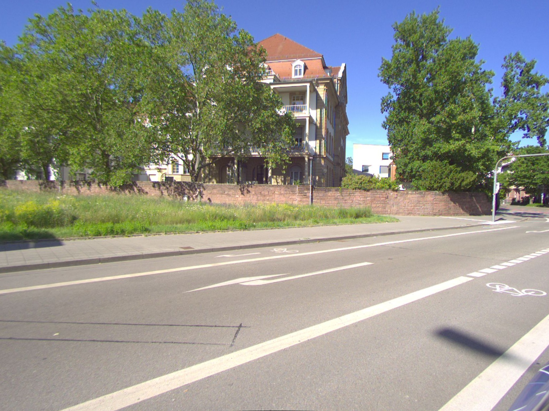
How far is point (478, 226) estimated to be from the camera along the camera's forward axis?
21539 millimetres

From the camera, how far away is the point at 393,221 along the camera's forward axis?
20963 millimetres

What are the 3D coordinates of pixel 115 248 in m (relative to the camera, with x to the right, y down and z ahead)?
(-4.23, 1.10, 9.15)

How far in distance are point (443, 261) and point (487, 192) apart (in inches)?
1299

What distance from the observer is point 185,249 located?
9459 mm

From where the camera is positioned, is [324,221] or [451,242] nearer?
[451,242]

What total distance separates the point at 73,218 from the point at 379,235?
12.2 meters

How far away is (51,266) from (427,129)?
110 feet

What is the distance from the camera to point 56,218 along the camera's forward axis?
38.1 feet

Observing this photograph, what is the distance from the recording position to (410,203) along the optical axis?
30897 mm

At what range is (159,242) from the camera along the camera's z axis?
10305 millimetres

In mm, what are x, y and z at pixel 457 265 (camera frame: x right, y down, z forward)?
(4376, 1375, 8130)

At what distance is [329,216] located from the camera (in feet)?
66.8

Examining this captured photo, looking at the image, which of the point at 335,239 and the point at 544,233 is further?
the point at 544,233

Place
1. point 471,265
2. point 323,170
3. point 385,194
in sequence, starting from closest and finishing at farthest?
1. point 471,265
2. point 385,194
3. point 323,170

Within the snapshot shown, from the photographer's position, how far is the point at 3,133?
33359 mm

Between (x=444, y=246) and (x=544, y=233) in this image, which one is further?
(x=544, y=233)

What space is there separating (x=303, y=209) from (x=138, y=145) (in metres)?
15.8

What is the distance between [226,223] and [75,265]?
22.4 ft

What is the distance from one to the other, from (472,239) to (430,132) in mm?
22223

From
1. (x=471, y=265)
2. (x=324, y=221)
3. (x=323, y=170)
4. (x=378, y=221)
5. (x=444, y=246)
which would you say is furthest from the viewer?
(x=323, y=170)

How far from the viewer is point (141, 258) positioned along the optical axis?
8.59 meters

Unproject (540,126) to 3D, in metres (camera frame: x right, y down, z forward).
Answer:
(23.06, -6.61, 29.27)
